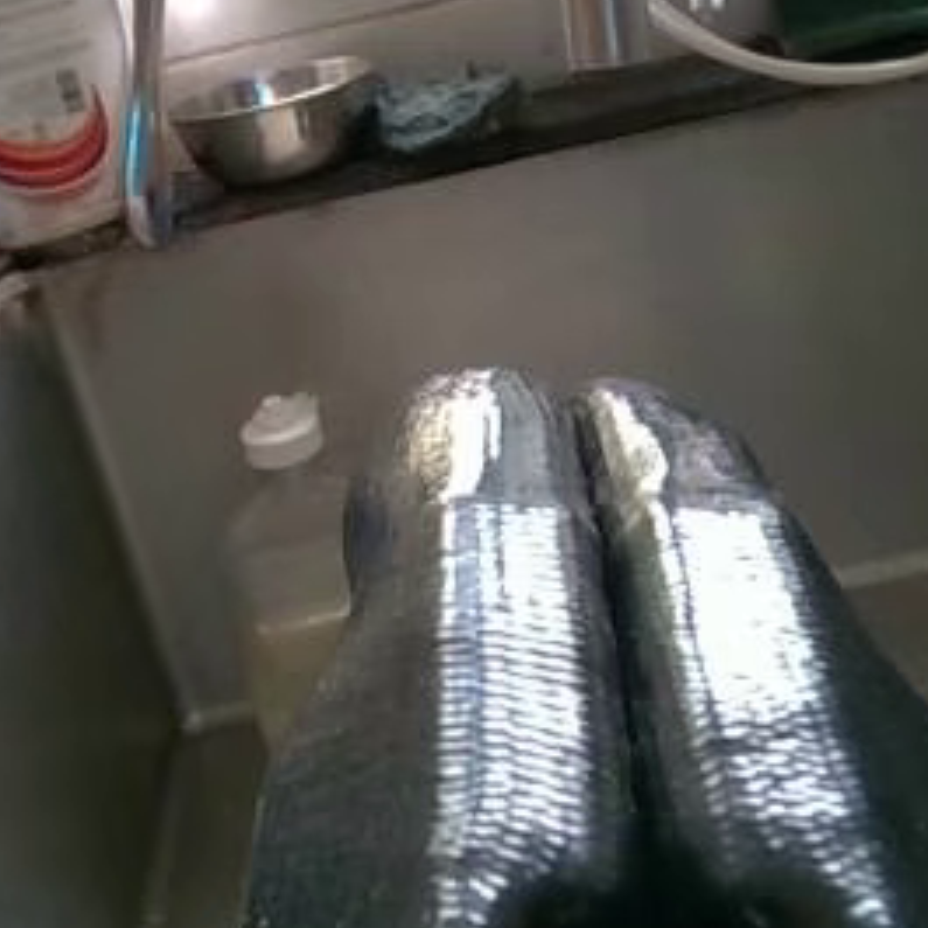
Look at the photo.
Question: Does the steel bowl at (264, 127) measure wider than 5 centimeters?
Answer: yes

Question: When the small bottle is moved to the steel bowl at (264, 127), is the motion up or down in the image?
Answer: up

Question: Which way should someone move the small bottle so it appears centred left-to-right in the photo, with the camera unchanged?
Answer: right

